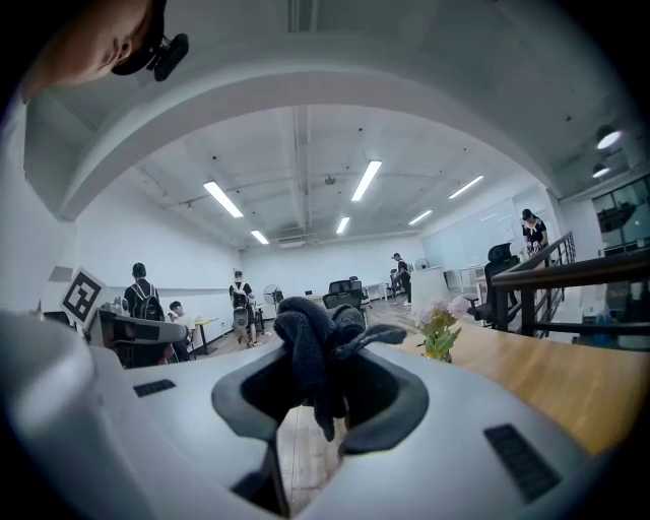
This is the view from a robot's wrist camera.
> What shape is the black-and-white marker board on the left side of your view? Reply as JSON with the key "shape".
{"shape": "square"}
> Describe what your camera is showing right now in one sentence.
A wide, fisheye view of a white-walled, open office with several people, desks and chairs, a wooden tabletop with a small bunch of flowers, and a dark, fuzzy cloth-like item held up in the foreground.
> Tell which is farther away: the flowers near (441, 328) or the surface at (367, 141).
the surface at (367, 141)
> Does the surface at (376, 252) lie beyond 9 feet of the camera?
yes
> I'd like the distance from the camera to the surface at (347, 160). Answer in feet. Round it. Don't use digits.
ten feet
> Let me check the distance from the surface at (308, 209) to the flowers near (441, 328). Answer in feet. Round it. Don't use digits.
fifteen feet
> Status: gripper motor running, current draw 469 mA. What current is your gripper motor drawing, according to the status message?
469 mA
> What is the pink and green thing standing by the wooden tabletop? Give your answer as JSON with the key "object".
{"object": "flowers"}
